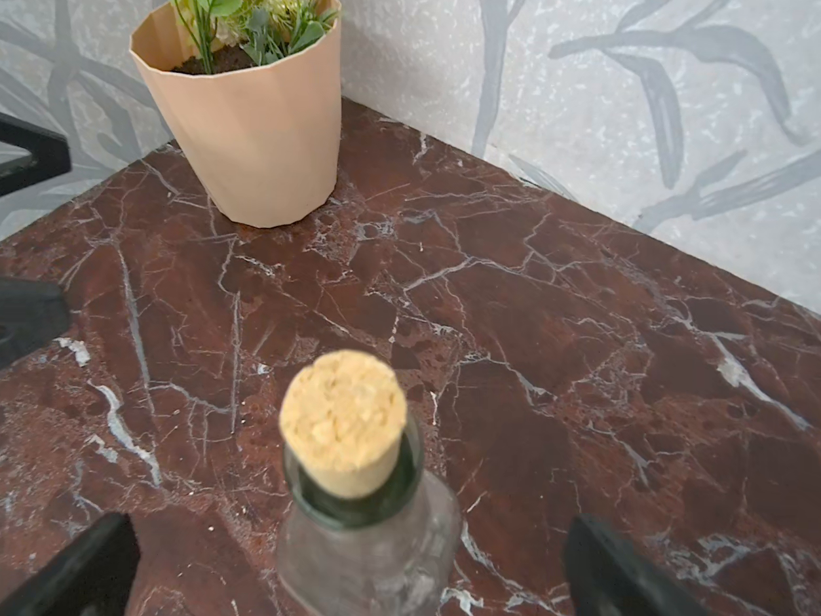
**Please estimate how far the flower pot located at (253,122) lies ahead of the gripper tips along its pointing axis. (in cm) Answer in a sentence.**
In the pointing direction, the distance still to close between the jaws and the flower pot located at (253,122) is 34.2 centimeters.

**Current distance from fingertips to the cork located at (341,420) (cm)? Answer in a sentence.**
Measured from the fingertips, the cork located at (341,420) is 3.2 centimeters away.

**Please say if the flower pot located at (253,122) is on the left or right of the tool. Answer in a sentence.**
To reach the flower pot located at (253,122), the hand has to go left.

